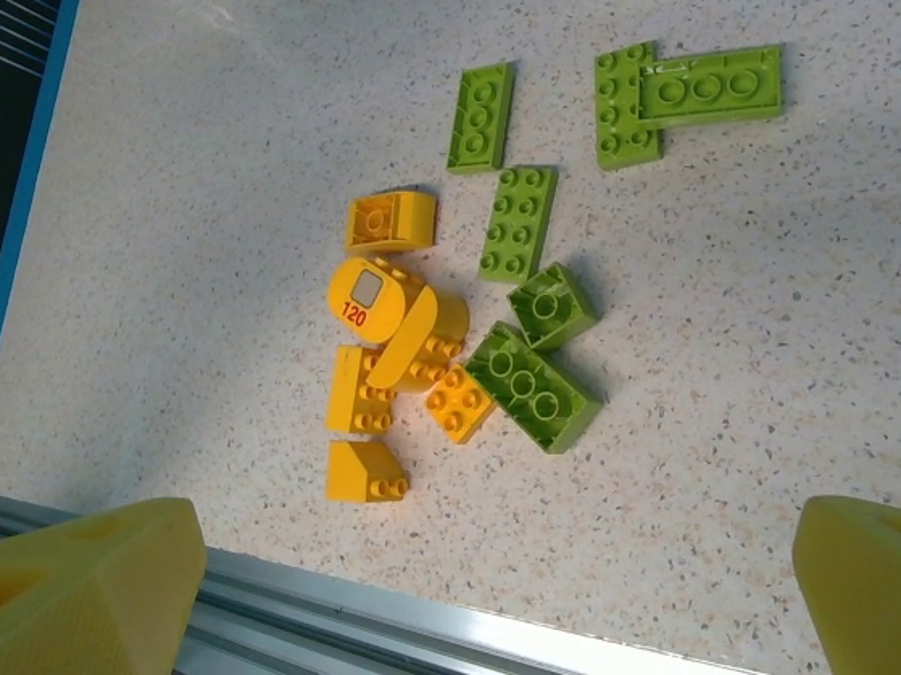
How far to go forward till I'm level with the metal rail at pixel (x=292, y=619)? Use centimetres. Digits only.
18.5
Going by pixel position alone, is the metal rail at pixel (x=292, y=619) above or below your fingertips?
below
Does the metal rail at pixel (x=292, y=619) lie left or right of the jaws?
left
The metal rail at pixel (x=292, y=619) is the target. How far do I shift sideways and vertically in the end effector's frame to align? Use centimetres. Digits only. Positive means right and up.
[-12.1, -27.3]
